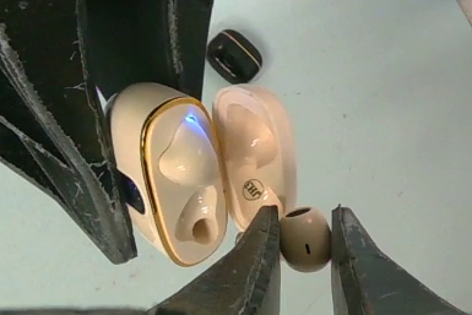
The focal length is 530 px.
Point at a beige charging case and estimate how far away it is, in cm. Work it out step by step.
Location: (209, 163)
Edge pixels: (130, 180), (294, 151)
Span in the image = sqrt((294 - 130)^2 + (180 - 151)^2) = 167 px
Physical span: about 4.4 cm
Distance from the camera = focal length * physical span / span in the image = 530 * 4.4 / 167 = 14.0 cm
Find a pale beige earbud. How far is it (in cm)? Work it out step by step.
Location: (303, 224)
Edge pixels: (305, 207), (305, 271)
Span in the image = 271 - 207 = 64 px
Physical span: about 1.7 cm
Distance from the camera = focal length * physical span / span in the image = 530 * 1.7 / 64 = 14.1 cm
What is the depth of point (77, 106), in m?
0.129
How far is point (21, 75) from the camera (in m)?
0.114
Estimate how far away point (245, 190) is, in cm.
15.4
